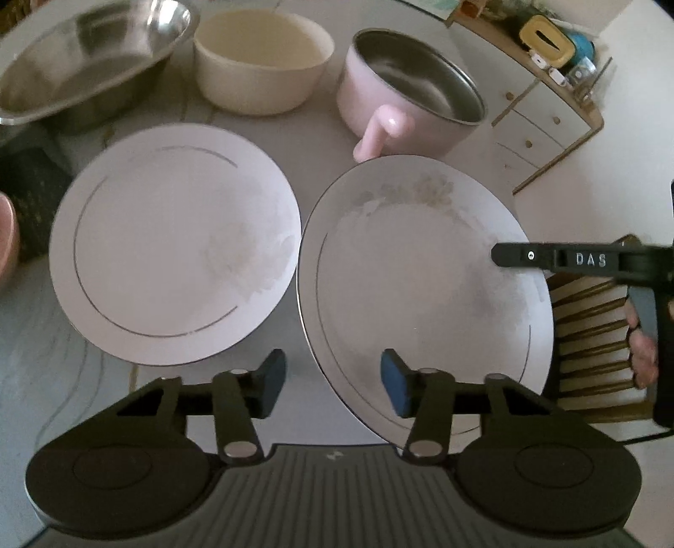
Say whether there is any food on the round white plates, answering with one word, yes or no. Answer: No
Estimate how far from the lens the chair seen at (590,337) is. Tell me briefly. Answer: 0.626 m.
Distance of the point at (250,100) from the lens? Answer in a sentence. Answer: It's roughly 0.193 m from the lens.
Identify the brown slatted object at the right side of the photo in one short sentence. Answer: It is a chair.
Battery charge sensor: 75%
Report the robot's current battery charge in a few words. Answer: 75%
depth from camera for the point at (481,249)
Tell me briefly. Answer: About 0.222 m.
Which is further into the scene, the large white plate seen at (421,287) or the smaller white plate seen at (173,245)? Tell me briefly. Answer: The large white plate, by depth.
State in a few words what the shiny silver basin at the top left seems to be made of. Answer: Shiny metal, likely stainless steel.
